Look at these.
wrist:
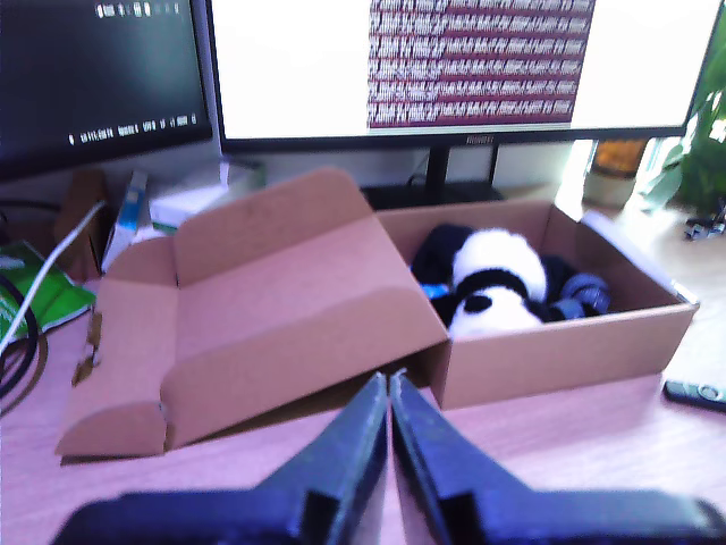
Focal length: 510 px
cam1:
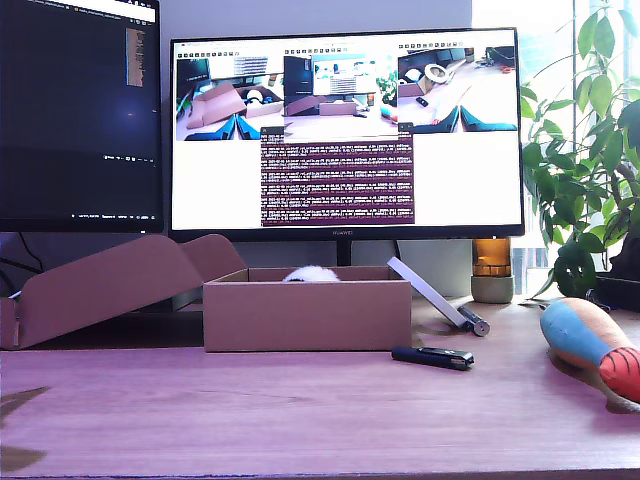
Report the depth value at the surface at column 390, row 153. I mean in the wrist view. Roughly 69.7 centimeters.
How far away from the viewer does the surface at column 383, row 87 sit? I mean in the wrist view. Maybe 51.3 centimeters.
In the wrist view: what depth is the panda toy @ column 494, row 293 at Close to 41.8 centimeters.
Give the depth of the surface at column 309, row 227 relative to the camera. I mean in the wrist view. Roughly 48.4 centimeters.
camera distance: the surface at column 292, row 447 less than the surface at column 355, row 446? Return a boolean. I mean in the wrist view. false
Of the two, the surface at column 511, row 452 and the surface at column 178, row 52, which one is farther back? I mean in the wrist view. The farther one is the surface at column 178, row 52.
